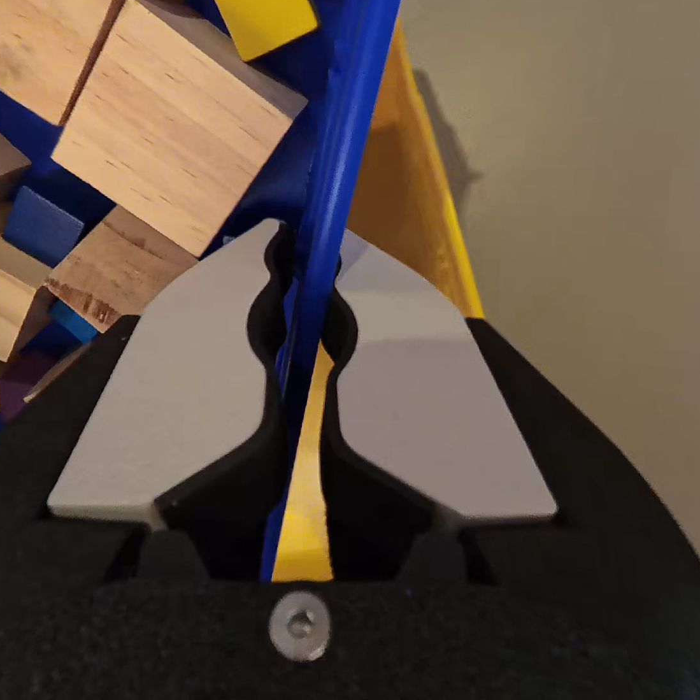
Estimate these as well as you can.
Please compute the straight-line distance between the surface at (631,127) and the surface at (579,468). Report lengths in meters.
It comes to 0.261 meters.
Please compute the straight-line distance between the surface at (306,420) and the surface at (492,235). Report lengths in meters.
It comes to 0.147 meters.
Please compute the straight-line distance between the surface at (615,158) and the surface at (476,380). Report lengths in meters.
It comes to 0.245 meters.
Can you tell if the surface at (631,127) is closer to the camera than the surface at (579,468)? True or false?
False
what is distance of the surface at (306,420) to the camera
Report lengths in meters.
The depth is 0.291 meters.
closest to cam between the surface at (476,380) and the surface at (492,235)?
Pretty sure it's the surface at (476,380).
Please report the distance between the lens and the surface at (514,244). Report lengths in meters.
Estimated at 0.288 meters.
